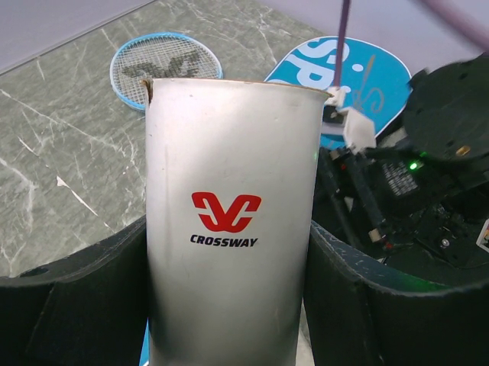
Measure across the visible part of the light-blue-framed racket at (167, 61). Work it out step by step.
Actual size: about 20.1 cm
Edges: (111, 85), (206, 46)
Size in pixels = sqrt((206 - 111)^2 + (85 - 46)^2) = 103 px
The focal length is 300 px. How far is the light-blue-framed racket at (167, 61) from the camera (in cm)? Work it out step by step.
Depth = focal length * actual size / size in pixels = 300 * 20.1 / 103 = 58.5 cm
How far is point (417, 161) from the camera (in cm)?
23.6
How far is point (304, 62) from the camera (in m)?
0.571
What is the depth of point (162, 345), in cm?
10.4
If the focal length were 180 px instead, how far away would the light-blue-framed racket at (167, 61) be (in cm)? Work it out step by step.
Depth = focal length * actual size / size in pixels = 180 * 20.1 / 103 = 35.1 cm
